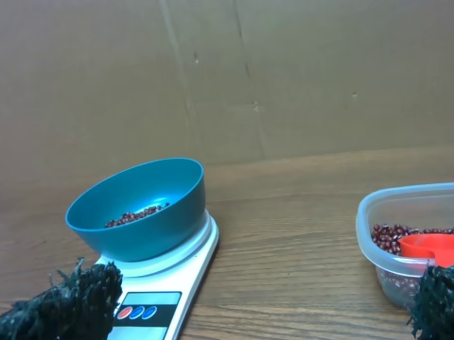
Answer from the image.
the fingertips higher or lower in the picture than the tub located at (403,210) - lower
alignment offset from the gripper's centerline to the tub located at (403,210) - 0.142m to the right and 0.109m down
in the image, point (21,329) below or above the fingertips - below
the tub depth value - 0.334m
